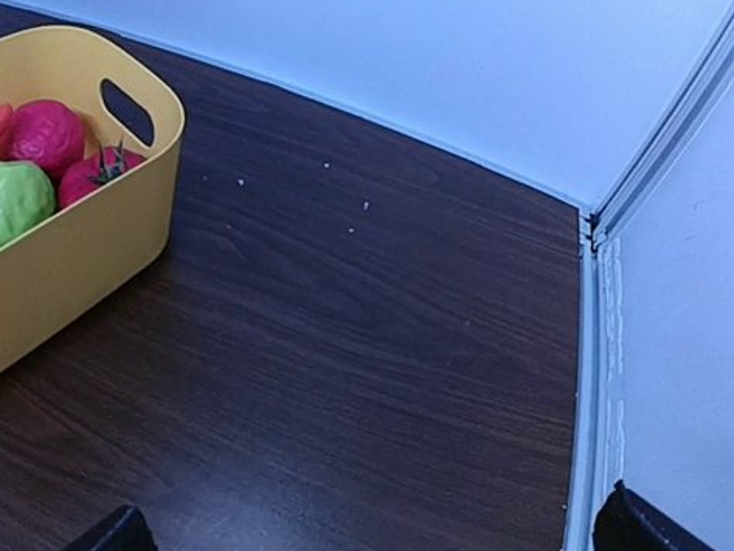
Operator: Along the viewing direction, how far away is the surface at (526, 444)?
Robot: about 35.7 centimeters
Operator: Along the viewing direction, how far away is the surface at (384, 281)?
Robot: about 41.8 centimeters
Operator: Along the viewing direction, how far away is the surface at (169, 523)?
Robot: about 26.6 centimeters
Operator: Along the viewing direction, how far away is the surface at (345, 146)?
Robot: about 51.2 centimeters
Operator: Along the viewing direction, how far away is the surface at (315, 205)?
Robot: about 45.1 centimeters
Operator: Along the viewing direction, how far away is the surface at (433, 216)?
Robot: about 48.0 centimeters
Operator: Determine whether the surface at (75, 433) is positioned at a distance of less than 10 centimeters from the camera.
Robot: nope
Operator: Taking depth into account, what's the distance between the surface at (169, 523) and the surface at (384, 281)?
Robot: about 24.1 centimeters
